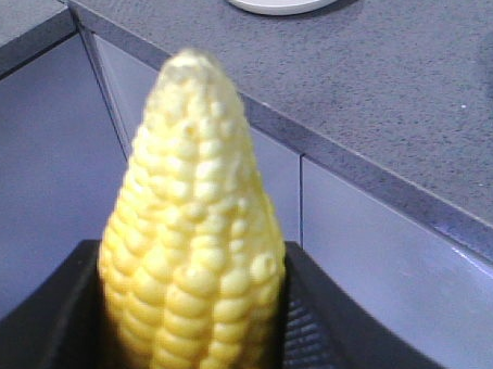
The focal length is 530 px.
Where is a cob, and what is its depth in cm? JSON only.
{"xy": [192, 271], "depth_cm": 9.0}
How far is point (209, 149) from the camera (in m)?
0.091
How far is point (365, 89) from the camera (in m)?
0.572
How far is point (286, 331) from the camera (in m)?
0.100
